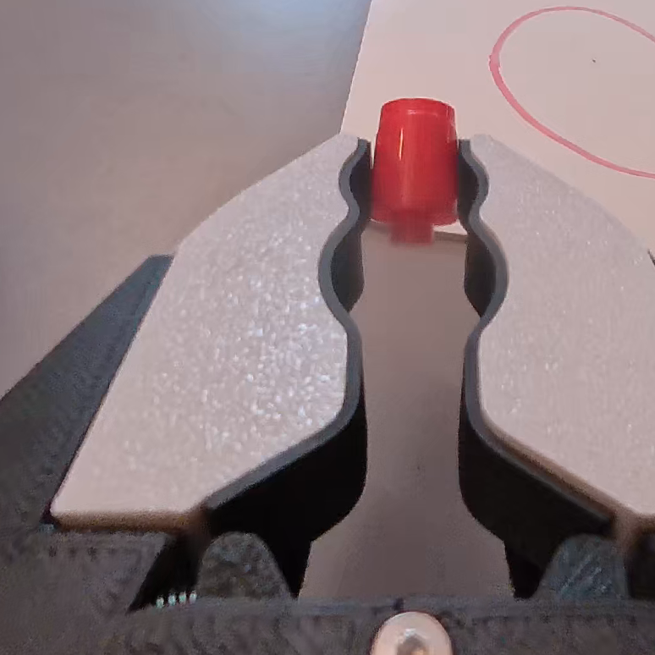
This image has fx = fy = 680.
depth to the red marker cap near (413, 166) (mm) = 127
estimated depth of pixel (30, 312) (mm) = 204
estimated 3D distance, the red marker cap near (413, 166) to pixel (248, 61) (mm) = 131
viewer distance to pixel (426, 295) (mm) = 199
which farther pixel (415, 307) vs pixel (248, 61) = pixel (248, 61)
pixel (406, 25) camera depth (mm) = 235
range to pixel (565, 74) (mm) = 223
